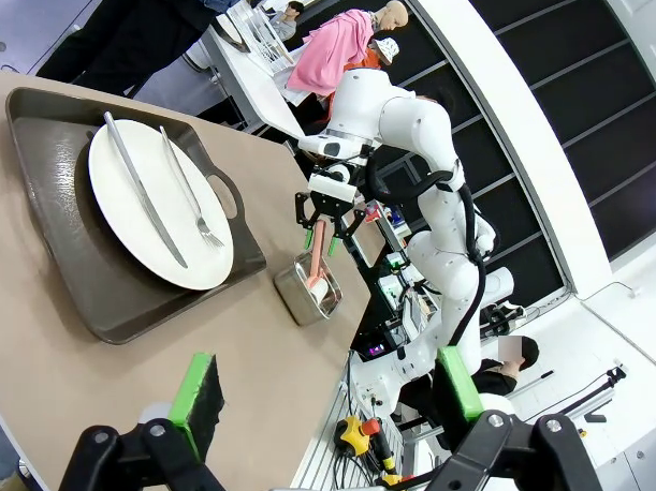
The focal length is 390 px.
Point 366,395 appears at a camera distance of 1.126 metres.
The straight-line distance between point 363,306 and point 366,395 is 0.276 metres.
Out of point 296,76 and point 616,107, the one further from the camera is point 616,107.
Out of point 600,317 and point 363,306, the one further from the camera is point 600,317.
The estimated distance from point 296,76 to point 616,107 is 4.348 metres.
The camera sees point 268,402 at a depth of 0.489 metres.
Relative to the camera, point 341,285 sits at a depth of 1.064 metres.
